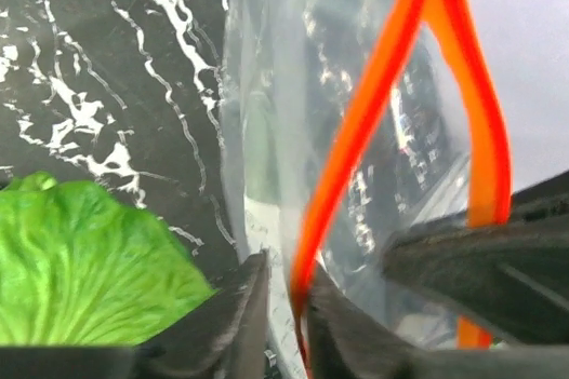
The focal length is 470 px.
**What lateral offset separates the lettuce from the gripper's fingertips in m? A rough figure will do. Answer in a sentence.**
The horizontal offset in the image from the tool tip to the lettuce is 0.10 m to the left.

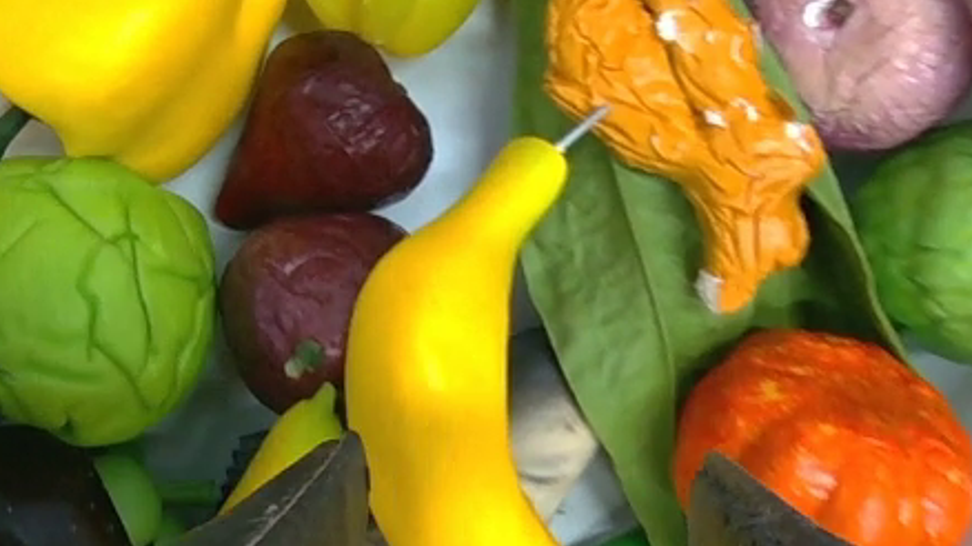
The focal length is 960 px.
**What lateral offset separates the pumpkin at (811, 405) from the gripper's fingertips in m? A rough figure will do. Answer in a sentence.**
The horizontal offset in the image from the tool tip to the pumpkin at (811, 405) is 0.07 m to the right.

